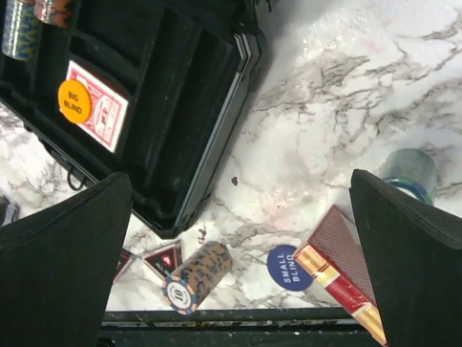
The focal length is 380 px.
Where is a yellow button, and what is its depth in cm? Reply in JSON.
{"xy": [74, 98], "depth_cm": 40.7}
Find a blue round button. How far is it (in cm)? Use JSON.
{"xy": [286, 272], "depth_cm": 36.3}
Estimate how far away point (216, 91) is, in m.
0.333
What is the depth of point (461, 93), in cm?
26.1
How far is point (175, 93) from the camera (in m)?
0.345
